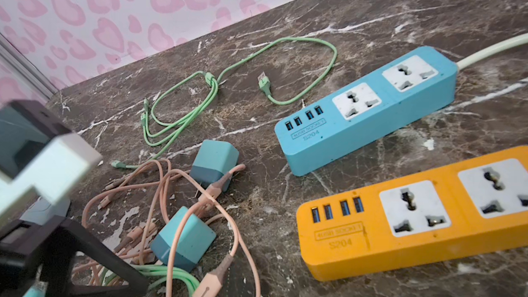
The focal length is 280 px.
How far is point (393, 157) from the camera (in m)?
0.249
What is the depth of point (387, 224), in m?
0.189
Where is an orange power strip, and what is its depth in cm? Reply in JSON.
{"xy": [494, 202], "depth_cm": 17.2}
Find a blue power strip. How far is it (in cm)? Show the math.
Location: (406, 89)
Endpoints: (355, 81), (382, 136)
Size in the image = sqrt((382 - 355)^2 + (136 - 81)^2) = 61 px
Physical size: about 5.7 cm
Distance from the camera = focal length * physical size / size in the image = 280 * 5.7 / 61 = 26.2 cm
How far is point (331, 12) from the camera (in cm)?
42.1
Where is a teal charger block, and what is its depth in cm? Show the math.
Location: (216, 160)
Endpoints: (194, 178), (229, 143)
Size in the image = sqrt((229 - 194)^2 + (178 - 143)^2) = 49 px
Physical size: about 5.1 cm
Distance from the camera = focal length * physical size / size in the image = 280 * 5.1 / 49 = 29.1 cm
